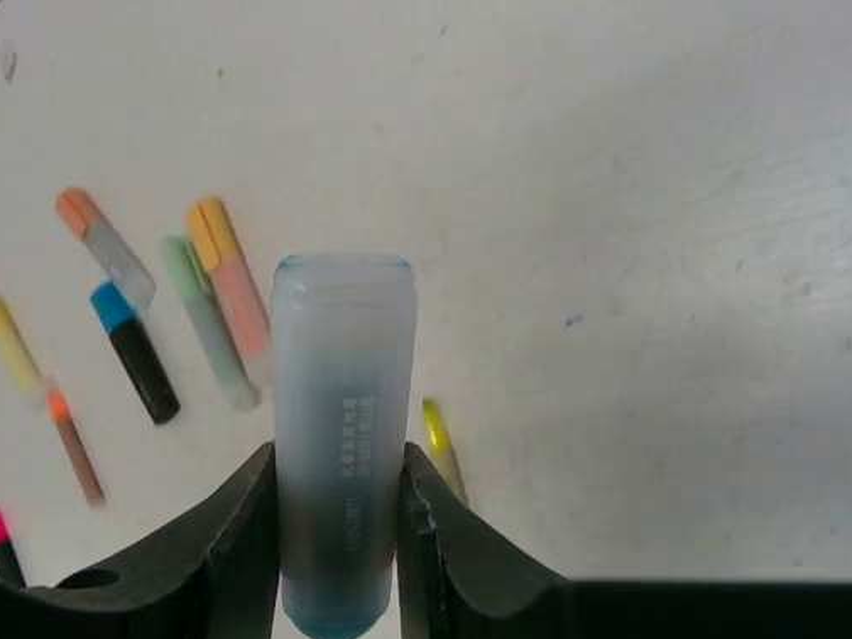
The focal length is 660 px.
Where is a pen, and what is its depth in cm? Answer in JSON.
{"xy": [207, 220], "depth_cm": 39.9}
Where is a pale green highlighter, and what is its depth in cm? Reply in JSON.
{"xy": [188, 274], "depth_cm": 41.8}
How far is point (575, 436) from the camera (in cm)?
28.3
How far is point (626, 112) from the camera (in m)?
0.257
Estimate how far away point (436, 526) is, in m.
0.097
